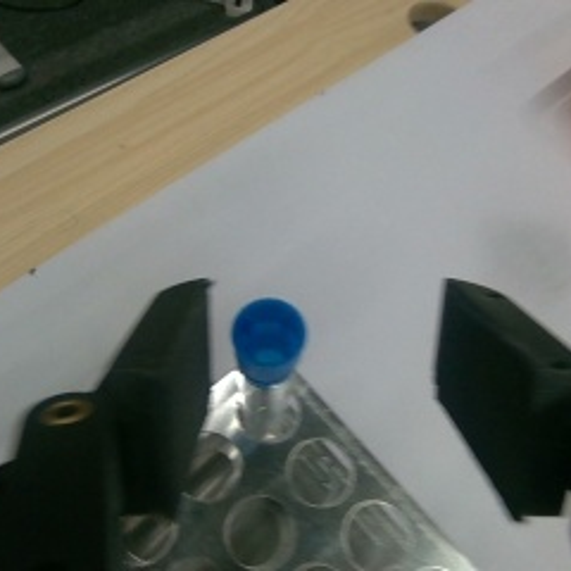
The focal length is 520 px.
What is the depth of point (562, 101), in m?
0.339
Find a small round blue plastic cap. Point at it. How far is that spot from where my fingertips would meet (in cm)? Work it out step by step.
Where the fingertips would meet: at (322, 320), depth: about 11.4 cm
Small round blue plastic cap: at (270, 327), depth: about 11.2 cm
Forward = object depth - fingertip depth = 11.2 - 11.4 = -0.2 cm
Right of the fingertips: about -1.1 cm
Down from the fingertips: about 0.1 cm
Total distance = sqrt(forward^2 + right^2 + down^2) = sqrt((-0.2)^2 + (-1.1)^2 + 0.1^2) = 1.1 cm
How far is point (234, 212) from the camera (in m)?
0.275
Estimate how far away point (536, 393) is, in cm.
7.0
